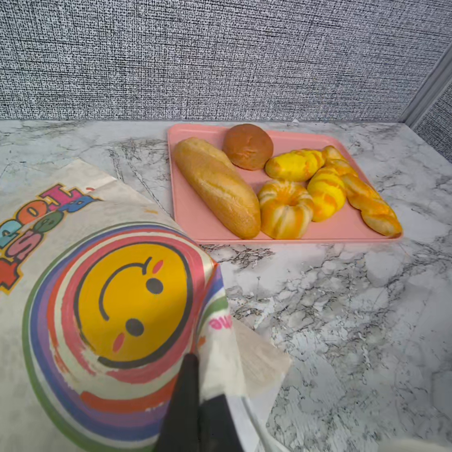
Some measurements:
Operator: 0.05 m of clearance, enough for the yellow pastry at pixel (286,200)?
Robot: No
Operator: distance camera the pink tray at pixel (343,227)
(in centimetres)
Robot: ~44.7 cm
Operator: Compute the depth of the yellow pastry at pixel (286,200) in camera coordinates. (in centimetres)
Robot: ~41.5 cm
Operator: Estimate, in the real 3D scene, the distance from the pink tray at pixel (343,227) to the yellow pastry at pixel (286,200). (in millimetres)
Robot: ~116 mm
